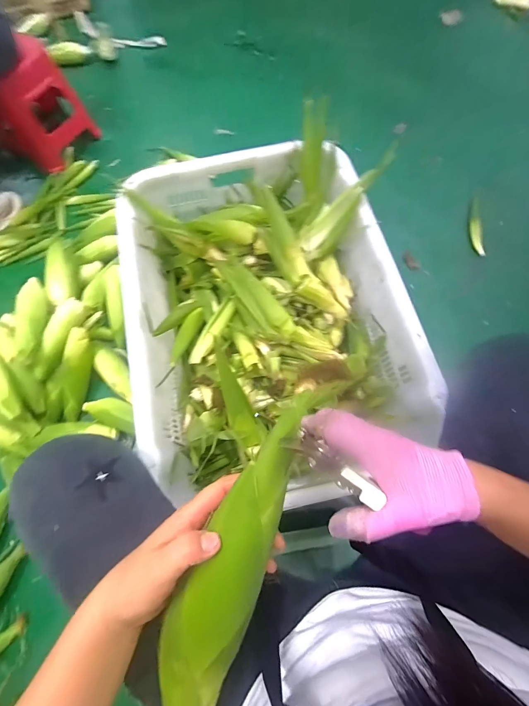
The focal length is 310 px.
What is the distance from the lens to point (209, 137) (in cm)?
132.6

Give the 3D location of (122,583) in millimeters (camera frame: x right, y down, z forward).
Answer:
(-112, 182, 242)

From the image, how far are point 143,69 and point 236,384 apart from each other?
5.201 feet

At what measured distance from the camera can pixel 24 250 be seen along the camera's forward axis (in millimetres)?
1017

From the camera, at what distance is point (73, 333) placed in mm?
798

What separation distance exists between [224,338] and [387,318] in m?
0.34

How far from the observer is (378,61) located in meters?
1.52

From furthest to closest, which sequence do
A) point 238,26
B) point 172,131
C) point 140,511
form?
point 238,26
point 172,131
point 140,511

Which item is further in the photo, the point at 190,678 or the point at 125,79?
the point at 125,79

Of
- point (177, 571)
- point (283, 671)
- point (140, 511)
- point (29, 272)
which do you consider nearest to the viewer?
point (177, 571)

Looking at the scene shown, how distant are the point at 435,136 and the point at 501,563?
1.56 metres

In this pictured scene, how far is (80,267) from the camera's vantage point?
0.91m

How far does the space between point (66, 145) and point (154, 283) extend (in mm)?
863

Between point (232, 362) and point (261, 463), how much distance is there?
0.39 metres

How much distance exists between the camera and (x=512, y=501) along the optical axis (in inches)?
9.55

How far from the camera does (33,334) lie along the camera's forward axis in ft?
2.53

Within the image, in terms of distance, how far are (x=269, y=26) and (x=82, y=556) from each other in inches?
81.72

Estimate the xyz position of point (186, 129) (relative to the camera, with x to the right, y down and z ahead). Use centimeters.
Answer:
(-32.7, -93.9, 128.3)

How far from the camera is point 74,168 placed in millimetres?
1096

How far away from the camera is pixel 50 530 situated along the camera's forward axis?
321mm

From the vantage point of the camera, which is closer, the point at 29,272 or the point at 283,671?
the point at 283,671

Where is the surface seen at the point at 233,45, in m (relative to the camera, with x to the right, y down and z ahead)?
(-0.138, -1.356, 1.349)

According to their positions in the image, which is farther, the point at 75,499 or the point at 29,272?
the point at 29,272
